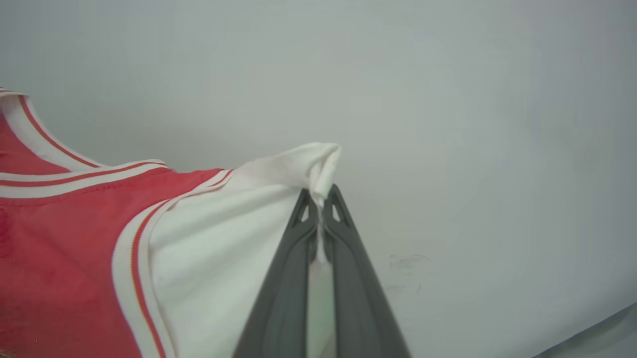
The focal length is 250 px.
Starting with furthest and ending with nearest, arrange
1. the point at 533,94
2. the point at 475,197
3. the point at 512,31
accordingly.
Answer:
the point at 475,197, the point at 533,94, the point at 512,31

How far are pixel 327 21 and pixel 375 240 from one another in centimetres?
41.2

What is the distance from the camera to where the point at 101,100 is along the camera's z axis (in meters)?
0.417

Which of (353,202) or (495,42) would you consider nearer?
(495,42)

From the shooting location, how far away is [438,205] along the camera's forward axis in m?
0.463

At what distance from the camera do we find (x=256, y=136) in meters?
0.427

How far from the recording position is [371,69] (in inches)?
14.01

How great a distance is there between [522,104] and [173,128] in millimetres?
560

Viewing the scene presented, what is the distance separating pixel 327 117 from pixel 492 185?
1.068ft

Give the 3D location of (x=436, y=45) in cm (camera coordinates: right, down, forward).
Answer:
(15.7, -17.4, 31.6)

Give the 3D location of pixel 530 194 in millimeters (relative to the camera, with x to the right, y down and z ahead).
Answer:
(391, 34, 433)

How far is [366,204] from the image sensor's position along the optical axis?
18.63 inches

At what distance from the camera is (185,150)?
0.452 meters

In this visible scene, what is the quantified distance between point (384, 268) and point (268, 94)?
0.447 metres

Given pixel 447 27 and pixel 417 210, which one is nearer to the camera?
pixel 447 27

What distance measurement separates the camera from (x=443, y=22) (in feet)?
0.984

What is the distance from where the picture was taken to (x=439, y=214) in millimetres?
471

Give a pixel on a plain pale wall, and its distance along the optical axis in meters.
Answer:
(473, 124), 0.377 meters
